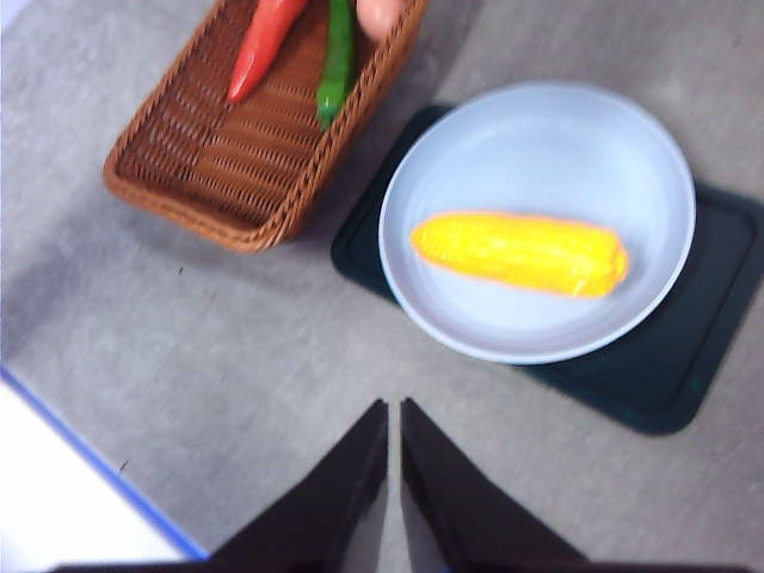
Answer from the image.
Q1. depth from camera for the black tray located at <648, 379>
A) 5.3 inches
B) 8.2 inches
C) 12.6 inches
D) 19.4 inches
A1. C

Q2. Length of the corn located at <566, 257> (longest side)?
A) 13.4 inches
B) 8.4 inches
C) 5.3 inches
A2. C

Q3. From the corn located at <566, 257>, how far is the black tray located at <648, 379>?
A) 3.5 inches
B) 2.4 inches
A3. A

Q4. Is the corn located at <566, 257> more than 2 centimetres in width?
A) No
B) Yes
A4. B

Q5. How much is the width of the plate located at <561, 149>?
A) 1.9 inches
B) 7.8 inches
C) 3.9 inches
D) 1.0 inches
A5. B

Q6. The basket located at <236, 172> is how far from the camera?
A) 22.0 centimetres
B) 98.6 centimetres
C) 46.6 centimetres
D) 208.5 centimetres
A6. C

